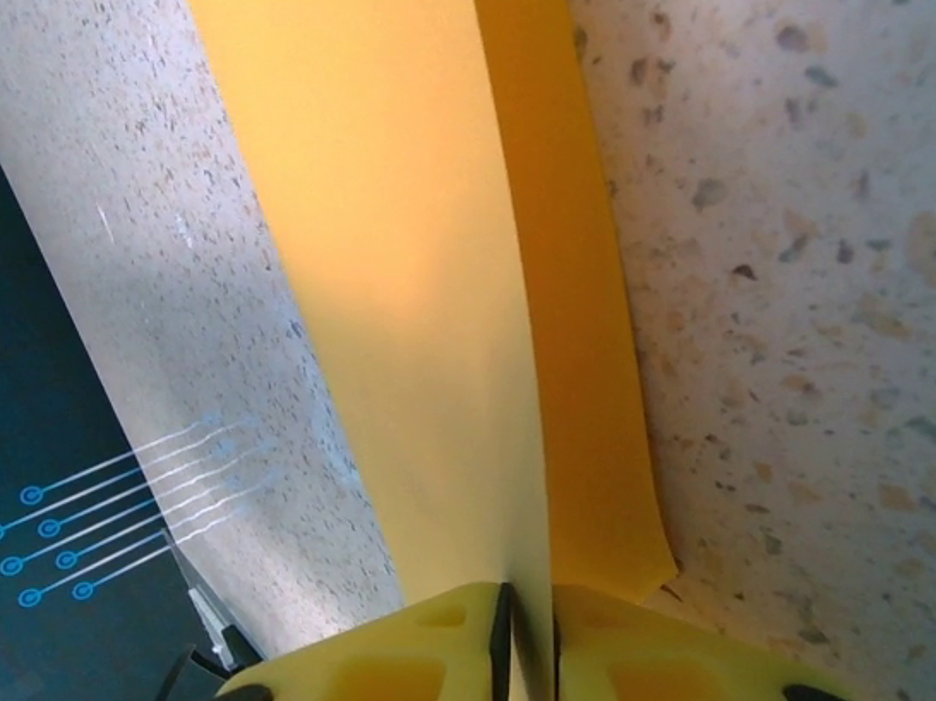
**Is the paper at pixel x=400, y=290 to the gripper's left or to its right?
A: left
B: right**
A

**In the approach direction, what's the distance between the fingertips and the paper at pixel x=400, y=290?
A: 6.2 cm
B: 3.2 cm
C: 12.2 cm
D: 23.8 cm**
B

**Tell me whether the paper at pixel x=400, y=290 is above or below the gripper axis in the wrist view, and how far.
A: up 3.6 cm
B: down 3.6 cm**
A

